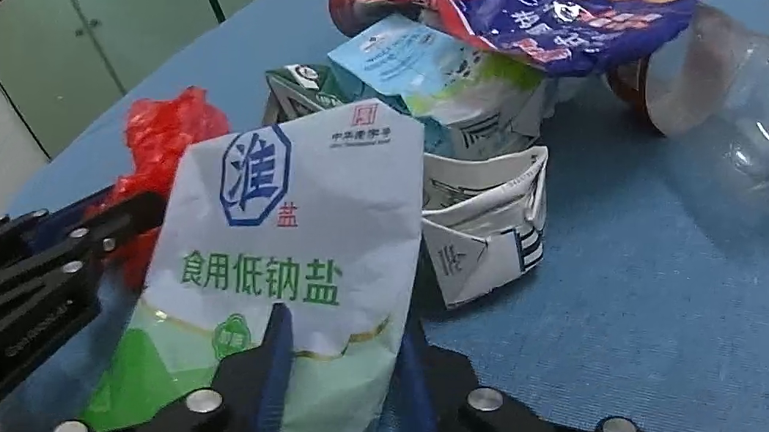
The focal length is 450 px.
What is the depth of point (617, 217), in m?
0.142
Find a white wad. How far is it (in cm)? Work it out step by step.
Pixel: (482, 208)
Opposite edges: (485, 160), (485, 293)
Size in the image = 293 - 160 = 133 px
Physical size ≈ 4.1 cm
Distance from the camera = focal length * physical size / size in the image = 450 * 4.1 / 133 = 13.9 cm
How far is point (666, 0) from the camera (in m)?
0.128
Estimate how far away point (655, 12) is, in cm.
12.6
